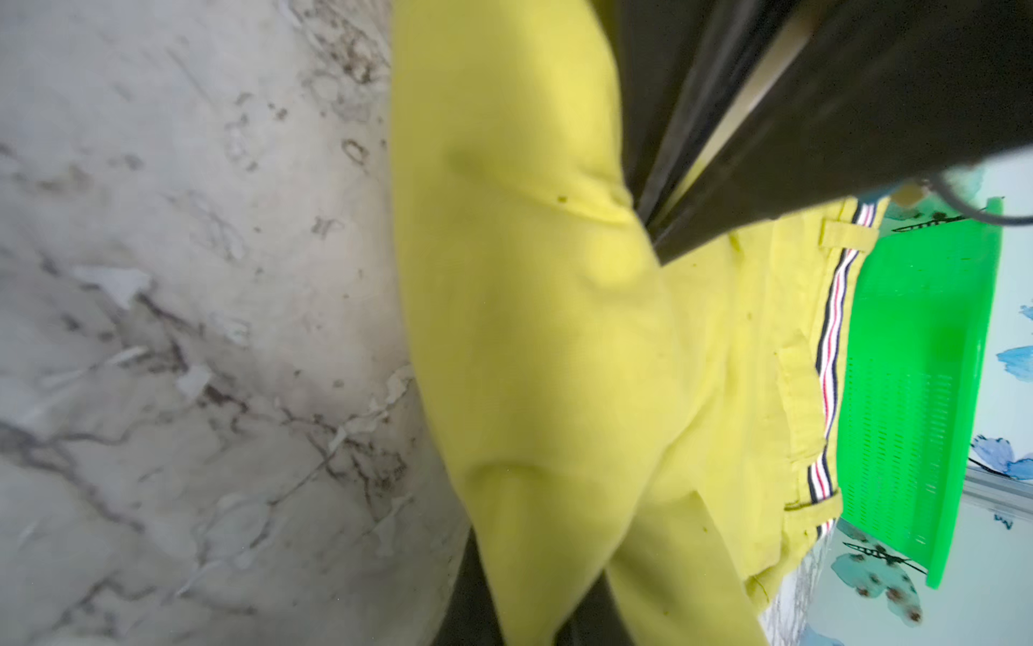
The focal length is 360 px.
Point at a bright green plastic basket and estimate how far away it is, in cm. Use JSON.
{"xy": [923, 299], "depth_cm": 32.4}
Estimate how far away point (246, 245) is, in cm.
6.7
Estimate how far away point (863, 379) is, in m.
0.362
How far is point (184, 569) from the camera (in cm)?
6.7
